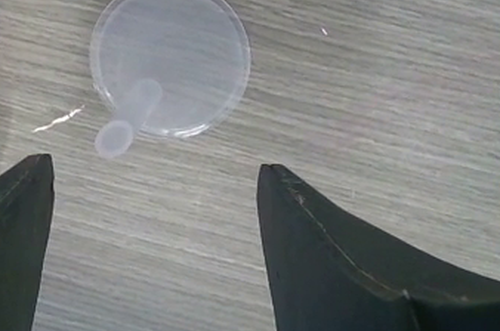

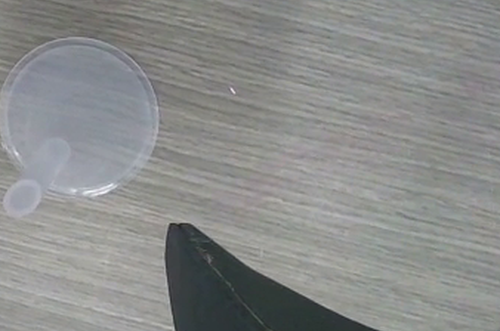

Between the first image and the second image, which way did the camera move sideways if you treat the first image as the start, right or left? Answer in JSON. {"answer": "right"}
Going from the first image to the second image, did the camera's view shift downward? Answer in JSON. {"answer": "no"}
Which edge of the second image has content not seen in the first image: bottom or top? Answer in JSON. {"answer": "top"}
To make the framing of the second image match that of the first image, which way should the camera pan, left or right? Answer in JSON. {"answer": "left"}
